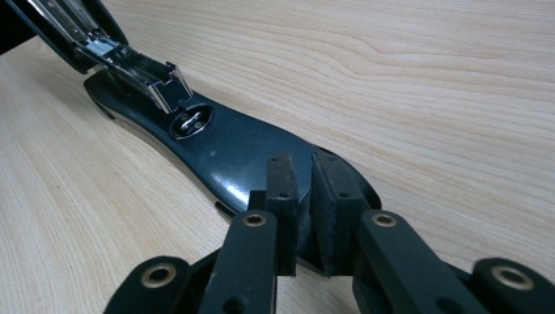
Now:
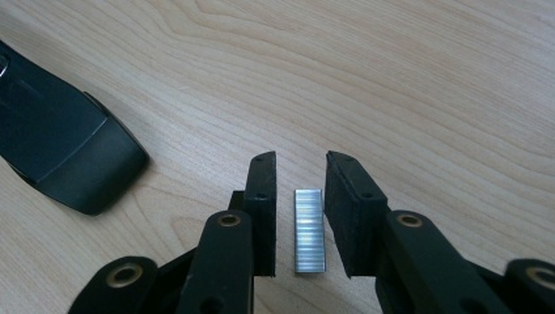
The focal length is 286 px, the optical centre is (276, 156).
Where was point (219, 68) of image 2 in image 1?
[424, 102]
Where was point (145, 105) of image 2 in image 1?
[348, 144]
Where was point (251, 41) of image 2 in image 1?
[453, 72]
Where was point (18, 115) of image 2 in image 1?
[228, 156]
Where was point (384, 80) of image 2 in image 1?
out of view
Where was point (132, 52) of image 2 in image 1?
[317, 95]
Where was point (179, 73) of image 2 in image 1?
[378, 110]
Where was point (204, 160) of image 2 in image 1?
[450, 203]
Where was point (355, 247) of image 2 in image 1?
on the gripper
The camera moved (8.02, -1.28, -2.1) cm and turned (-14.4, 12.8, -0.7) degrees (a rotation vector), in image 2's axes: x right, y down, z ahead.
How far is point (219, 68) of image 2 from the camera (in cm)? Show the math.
In image 1: (424, 102)
Lens distortion: small
Corrected for the turn = (424, 102) rotated by (14.4, -12.8, 0.7) degrees = (359, 32)
Disparity in x = 359 - 219 = 140 px
Pixels from centre = 359 - 276 = 83 px
Depth = (focal length × move right - pixels from centre × move ahead) / disparity = (286 × 8.02 - 83 × (-2.1)) / 140 = (2293.72 - (-174.3)) / 140 = 2468.02 / 140 = 17.6 cm
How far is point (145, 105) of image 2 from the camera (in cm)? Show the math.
In image 1: (348, 144)
Lens distortion: small
Corrected for the turn = (348, 144) rotated by (14.4, -12.8, 0.7) degrees = (285, 71)
Disparity in x = 285 - 145 = 140 px
Pixels from centre = 285 - 276 = 9 px
Depth = (focal length × move right - pixels from centre × move ahead) / disparity = (286 × 8.02 - 9 × (-2.1)) / 140 = (2293.72 - (-18.9)) / 140 = 2312.62 / 140 = 16.5 cm
